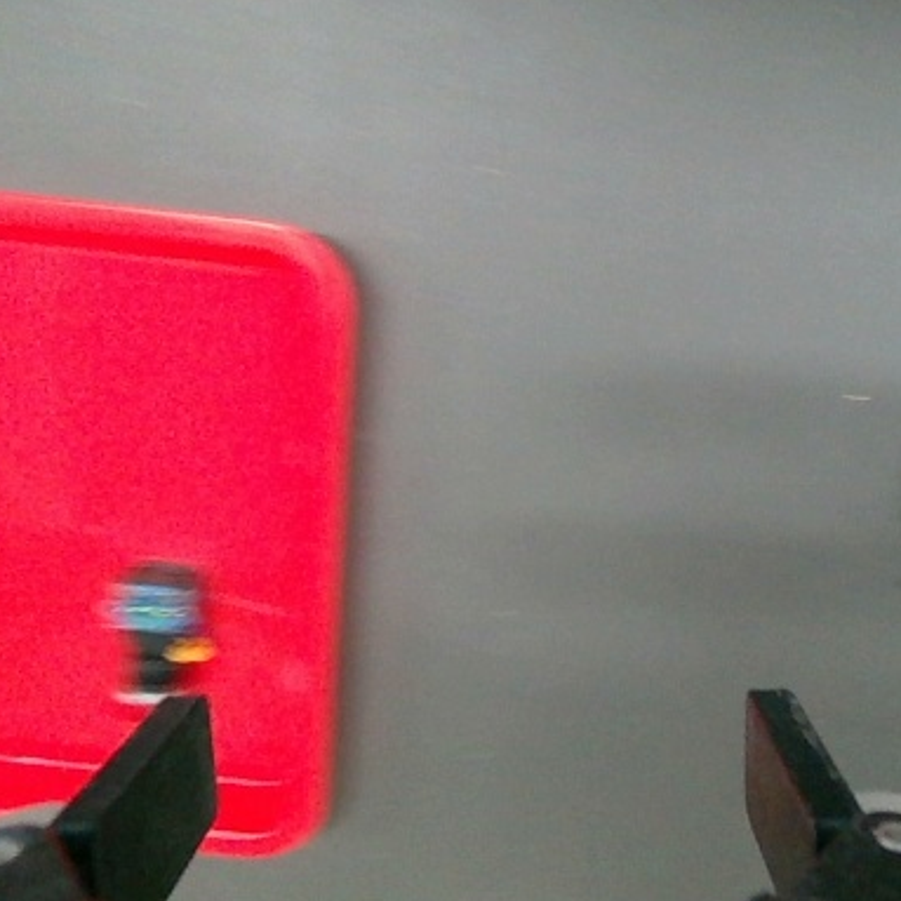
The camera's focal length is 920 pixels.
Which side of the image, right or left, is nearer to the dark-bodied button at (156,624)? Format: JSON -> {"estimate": "left"}
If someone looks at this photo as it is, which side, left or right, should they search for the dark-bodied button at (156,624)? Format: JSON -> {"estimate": "left"}
